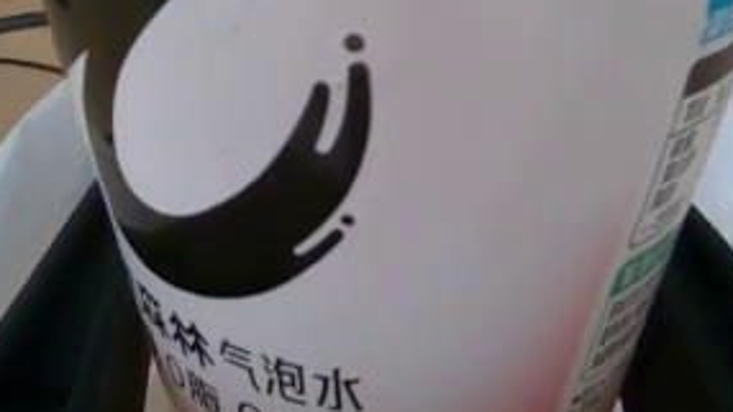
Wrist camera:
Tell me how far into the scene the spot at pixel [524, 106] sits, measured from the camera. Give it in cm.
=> 6.4 centimeters.
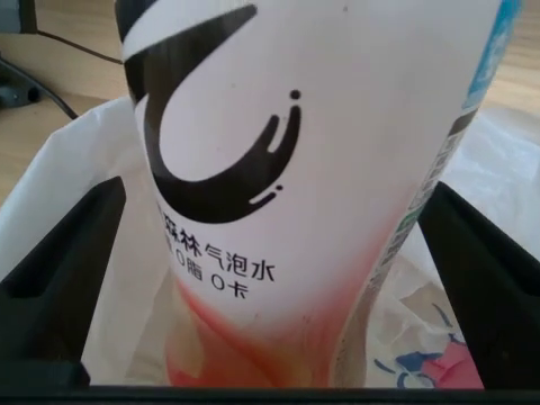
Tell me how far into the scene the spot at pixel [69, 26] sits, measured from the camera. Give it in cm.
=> 40.0 centimeters.
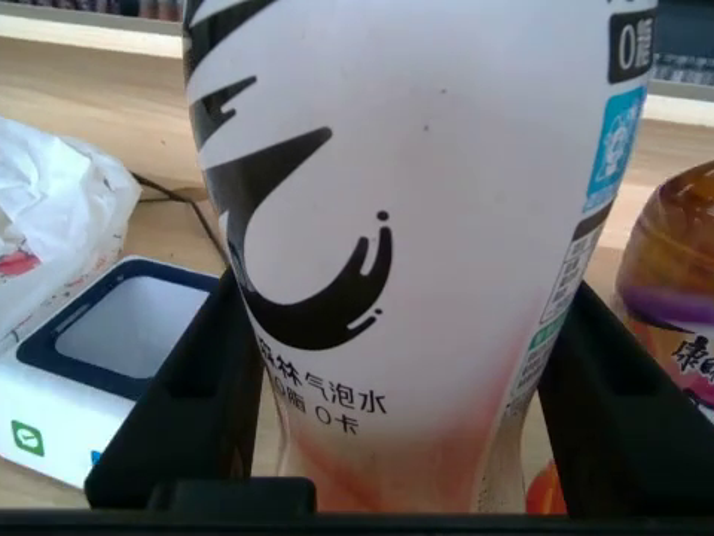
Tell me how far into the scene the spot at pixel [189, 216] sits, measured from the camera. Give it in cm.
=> 50.4 centimeters.
